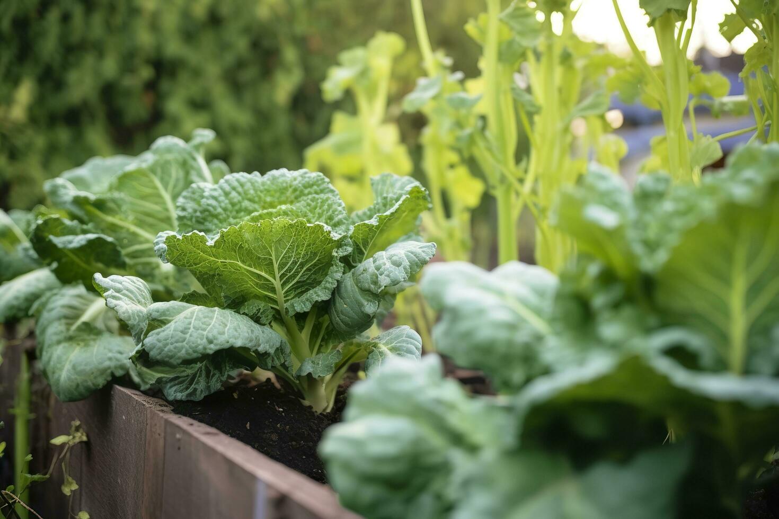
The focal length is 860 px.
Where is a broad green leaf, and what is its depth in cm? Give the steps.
Pixel: (182, 324)
Edges: (96, 285), (283, 348)
Size in the image = √((283 − 96)² + (348 − 285)²) = 197 px
True size ≈ 21.0 cm
Distance = focal length × true size ÷ size in the image = 860 × 21.0 ÷ 197 = 91.7 cm
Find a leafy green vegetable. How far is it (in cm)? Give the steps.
Pixel: (276, 284)
Edges: (129, 331), (433, 244)
Size in the image = √((433 − 129)² + (331 − 244)²) = 316 px
True size ≈ 36.2 cm
Distance = focal length × true size ÷ size in the image = 860 × 36.2 ÷ 316 = 98.5 cm
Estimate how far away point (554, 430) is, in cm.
66.4
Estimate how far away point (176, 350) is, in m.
0.89
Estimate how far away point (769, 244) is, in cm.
63.0
